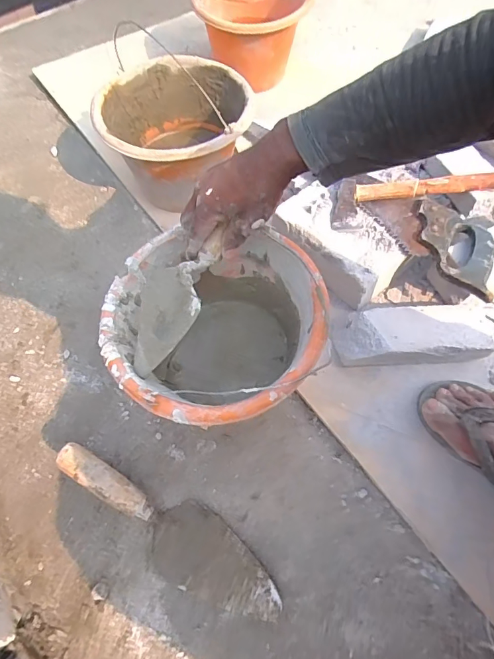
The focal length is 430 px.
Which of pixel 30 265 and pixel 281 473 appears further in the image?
pixel 30 265

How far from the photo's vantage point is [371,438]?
570 mm

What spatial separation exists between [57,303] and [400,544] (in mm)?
606

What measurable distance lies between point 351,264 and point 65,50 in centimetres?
107.1

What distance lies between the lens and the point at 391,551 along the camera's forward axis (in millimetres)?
519

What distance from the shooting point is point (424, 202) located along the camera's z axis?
64.2 centimetres

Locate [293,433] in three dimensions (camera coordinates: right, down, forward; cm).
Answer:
(6.3, 14.0, 58.5)

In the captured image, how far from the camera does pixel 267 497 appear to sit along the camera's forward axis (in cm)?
54.2

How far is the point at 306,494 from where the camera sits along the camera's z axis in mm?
543

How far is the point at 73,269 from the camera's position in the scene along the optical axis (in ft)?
2.422

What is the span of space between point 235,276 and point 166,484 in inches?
11.40

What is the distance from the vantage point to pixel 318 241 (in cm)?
65.3

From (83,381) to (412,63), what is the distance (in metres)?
0.559

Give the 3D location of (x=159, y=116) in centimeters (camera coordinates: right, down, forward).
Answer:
(-16.6, -40.4, 79.0)

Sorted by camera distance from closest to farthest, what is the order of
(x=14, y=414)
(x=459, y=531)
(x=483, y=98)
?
(x=483, y=98) < (x=459, y=531) < (x=14, y=414)

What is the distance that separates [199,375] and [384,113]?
1.276 ft

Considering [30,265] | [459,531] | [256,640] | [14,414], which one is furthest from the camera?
[30,265]

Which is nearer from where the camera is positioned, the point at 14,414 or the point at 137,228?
the point at 14,414

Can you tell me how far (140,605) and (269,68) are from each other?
1.028 meters

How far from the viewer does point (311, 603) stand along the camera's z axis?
0.489m

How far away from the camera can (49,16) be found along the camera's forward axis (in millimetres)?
1172

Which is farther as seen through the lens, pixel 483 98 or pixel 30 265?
pixel 30 265

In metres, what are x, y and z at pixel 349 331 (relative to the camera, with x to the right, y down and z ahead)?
(0.151, 0.002, 0.630)
